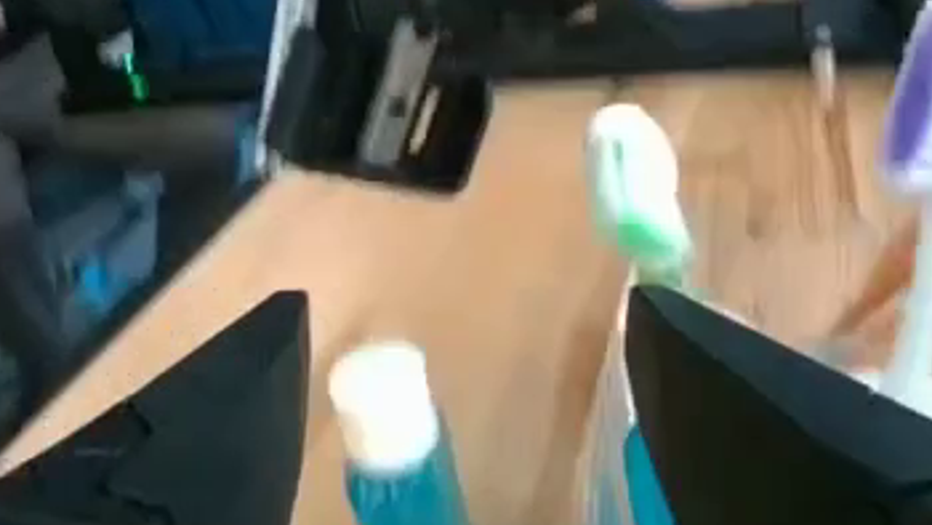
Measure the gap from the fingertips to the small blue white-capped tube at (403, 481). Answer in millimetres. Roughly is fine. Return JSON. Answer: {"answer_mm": 101}
